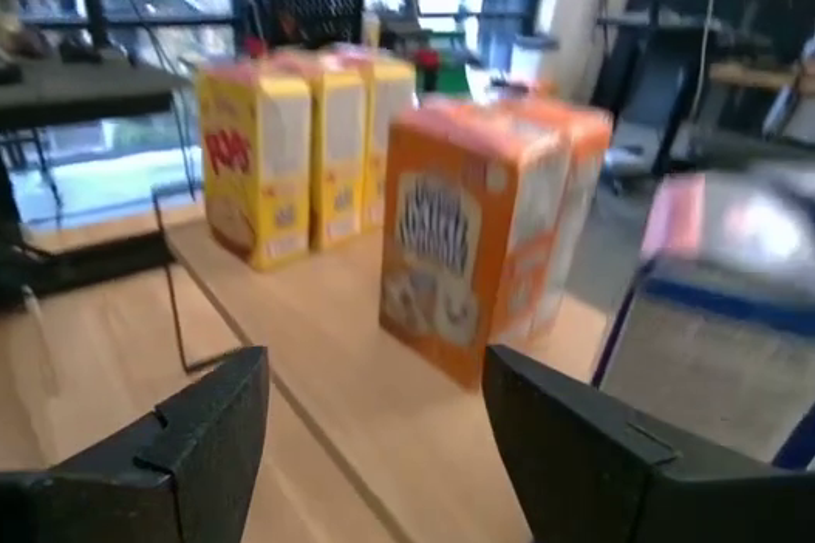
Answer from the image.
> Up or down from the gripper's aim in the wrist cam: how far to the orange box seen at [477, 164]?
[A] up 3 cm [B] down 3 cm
A
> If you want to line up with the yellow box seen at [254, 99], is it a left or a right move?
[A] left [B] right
A
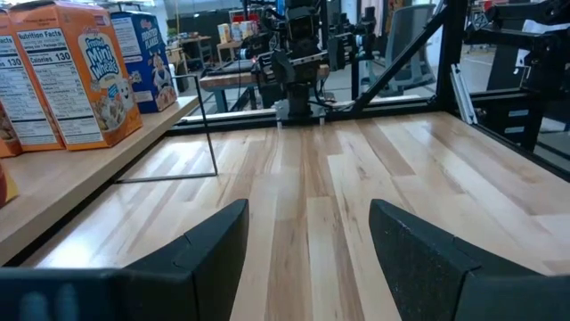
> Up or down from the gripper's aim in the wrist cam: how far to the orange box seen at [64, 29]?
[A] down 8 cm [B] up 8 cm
B
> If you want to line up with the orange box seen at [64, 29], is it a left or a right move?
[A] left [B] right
A
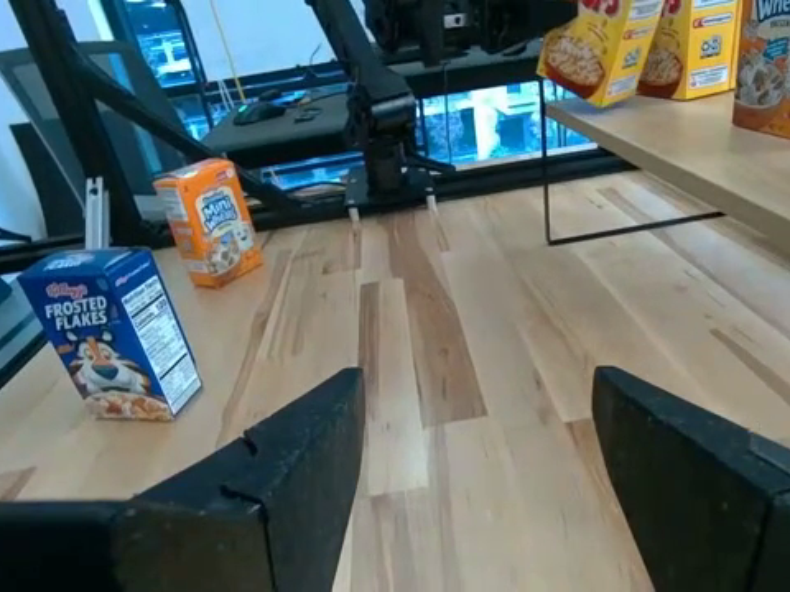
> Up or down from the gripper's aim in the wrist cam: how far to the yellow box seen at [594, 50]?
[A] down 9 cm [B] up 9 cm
B
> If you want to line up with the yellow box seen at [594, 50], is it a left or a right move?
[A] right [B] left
A
